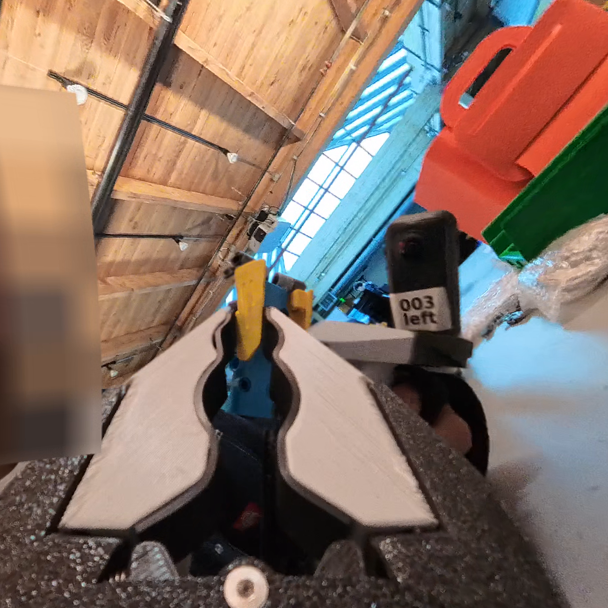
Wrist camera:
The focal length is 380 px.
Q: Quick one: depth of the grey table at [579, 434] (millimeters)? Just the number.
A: 254
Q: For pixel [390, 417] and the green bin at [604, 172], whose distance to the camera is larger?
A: green bin at [604, 172]
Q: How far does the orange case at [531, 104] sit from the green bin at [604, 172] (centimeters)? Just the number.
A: 26.6
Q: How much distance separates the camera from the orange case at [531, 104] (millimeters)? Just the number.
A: 709
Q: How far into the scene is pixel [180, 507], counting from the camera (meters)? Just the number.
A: 0.060
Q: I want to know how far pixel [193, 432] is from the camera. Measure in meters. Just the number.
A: 0.075
